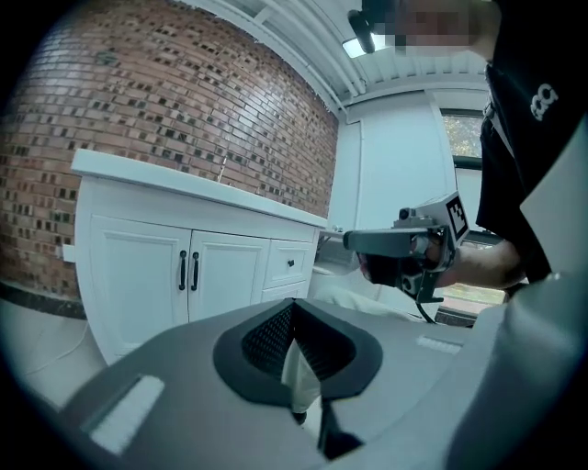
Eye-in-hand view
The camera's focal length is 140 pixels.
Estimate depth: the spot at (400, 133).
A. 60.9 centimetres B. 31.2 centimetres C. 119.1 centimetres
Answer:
C. 119.1 centimetres
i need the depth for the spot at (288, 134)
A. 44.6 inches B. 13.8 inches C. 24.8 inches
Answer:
A. 44.6 inches
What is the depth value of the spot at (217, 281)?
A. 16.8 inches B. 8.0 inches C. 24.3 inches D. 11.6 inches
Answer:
A. 16.8 inches
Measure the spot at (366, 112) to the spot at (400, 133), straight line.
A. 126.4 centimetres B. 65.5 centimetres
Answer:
B. 65.5 centimetres
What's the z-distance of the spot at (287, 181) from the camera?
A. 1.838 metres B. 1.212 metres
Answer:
B. 1.212 metres
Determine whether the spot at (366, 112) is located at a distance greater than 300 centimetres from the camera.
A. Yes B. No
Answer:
B. No
